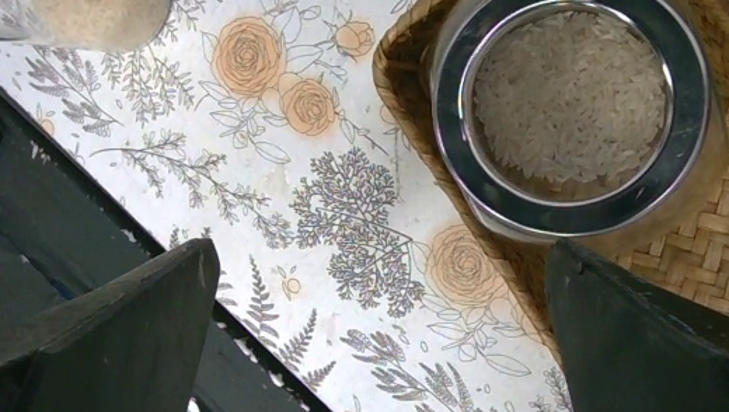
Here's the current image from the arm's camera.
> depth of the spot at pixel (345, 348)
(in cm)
About 30.5 cm.
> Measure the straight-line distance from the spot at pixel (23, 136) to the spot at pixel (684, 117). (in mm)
About 349 mm.
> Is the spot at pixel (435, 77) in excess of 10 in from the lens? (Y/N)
N.
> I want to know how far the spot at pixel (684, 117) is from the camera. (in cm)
About 14.2 cm.
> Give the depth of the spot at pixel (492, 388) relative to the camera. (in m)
About 0.282 m.
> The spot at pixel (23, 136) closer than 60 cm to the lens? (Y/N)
Y.
